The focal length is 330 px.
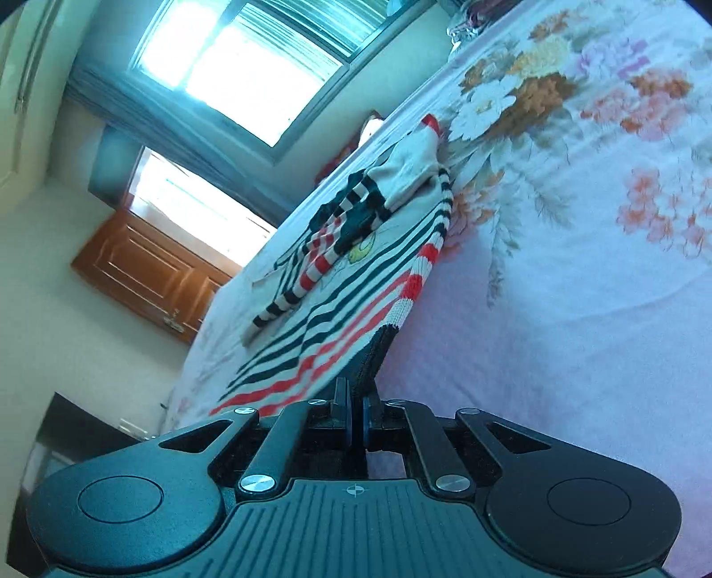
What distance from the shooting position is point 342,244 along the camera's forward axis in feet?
1.44

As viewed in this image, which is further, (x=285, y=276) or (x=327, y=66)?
(x=327, y=66)

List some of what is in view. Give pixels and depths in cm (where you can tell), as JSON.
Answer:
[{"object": "brown door", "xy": [147, 271], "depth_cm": 234.1}, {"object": "striped sleeve", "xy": [311, 266], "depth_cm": 47.3}, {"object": "window", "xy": [248, 75]}]

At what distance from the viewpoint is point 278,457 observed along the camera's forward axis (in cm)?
6.5

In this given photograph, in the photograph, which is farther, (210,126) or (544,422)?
(210,126)

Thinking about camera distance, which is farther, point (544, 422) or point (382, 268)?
point (382, 268)

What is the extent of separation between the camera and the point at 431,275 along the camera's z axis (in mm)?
263

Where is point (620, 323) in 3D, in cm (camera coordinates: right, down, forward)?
(12.7, 0.8, 12.2)

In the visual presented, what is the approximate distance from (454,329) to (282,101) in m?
2.35

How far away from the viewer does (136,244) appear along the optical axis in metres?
2.35

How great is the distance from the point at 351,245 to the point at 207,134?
7.062 feet

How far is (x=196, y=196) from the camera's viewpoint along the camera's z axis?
3515mm

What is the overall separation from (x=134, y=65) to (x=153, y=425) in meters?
2.72

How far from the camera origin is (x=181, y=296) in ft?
8.14

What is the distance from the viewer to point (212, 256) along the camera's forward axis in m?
2.88

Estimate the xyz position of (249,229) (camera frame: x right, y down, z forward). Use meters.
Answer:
(-1.365, -1.007, 4.054)

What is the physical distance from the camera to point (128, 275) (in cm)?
220.6

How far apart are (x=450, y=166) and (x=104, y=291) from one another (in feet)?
8.72
